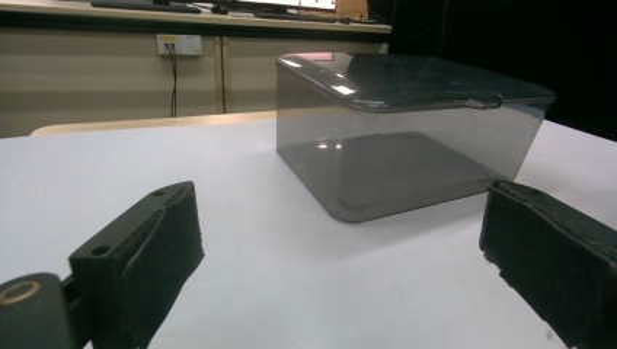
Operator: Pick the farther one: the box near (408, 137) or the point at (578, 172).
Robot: The point at (578, 172).
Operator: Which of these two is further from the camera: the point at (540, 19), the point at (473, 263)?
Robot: The point at (540, 19).
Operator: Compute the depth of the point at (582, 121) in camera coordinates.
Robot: 1037 millimeters.
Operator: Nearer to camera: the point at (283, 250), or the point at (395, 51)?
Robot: The point at (283, 250).
